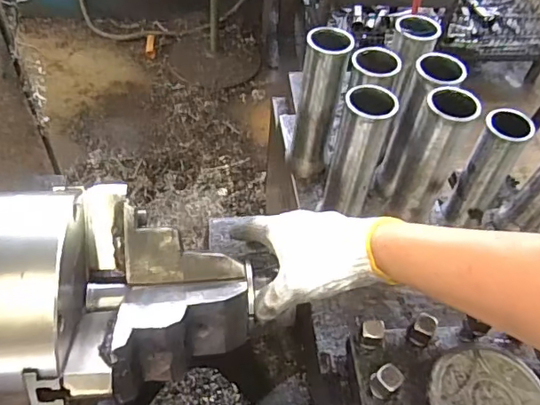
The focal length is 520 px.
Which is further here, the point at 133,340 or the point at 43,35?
the point at 43,35

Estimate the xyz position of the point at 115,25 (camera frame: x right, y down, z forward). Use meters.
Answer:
(-0.681, -0.782, 2.267)

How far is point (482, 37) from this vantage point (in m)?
2.085

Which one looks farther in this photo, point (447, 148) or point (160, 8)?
point (160, 8)

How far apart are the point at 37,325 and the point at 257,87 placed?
1.851 meters

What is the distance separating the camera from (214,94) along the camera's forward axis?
2.063m

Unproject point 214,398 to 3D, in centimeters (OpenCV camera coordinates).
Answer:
(-12.5, 43.8, 115.5)

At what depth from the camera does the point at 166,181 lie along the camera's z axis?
172.9 cm

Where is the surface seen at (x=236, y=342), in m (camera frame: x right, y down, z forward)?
(-0.030, 0.125, 0.462)

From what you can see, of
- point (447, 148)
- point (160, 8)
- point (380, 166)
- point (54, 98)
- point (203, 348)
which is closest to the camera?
point (203, 348)

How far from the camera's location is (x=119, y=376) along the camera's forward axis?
1.287 feet

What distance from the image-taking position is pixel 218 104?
6.672ft

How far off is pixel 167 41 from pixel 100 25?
305 mm

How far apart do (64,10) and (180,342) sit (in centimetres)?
216.9

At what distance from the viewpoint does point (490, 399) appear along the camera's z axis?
0.354 metres

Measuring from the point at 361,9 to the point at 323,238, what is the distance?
2004mm

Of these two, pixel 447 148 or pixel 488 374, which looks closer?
pixel 488 374

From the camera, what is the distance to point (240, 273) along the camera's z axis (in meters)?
0.464

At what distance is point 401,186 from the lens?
595 millimetres

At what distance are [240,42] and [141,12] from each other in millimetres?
475

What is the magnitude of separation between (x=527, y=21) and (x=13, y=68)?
2.041 metres

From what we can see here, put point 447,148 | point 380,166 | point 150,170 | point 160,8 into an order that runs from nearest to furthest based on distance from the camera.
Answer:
point 447,148, point 380,166, point 150,170, point 160,8

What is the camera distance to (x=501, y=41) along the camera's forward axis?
2.090 metres
